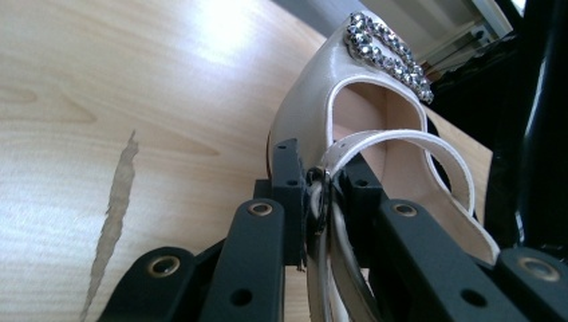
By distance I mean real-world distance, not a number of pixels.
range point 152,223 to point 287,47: 21.3 cm.
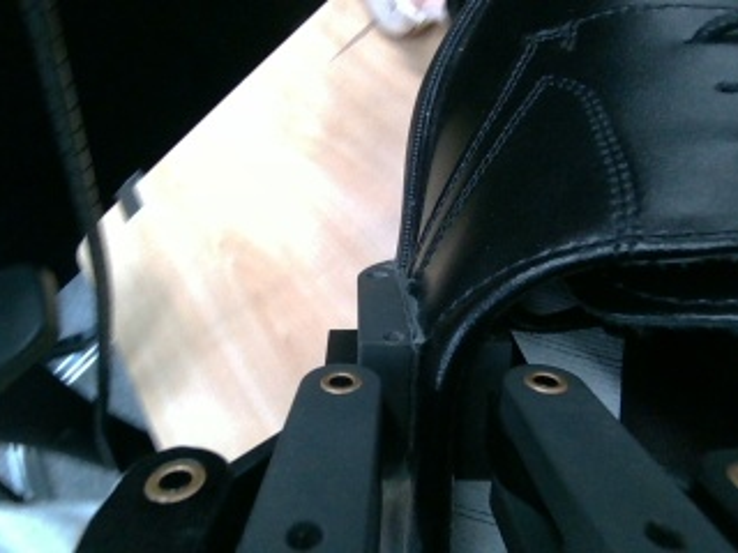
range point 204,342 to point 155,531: 35.7 cm.
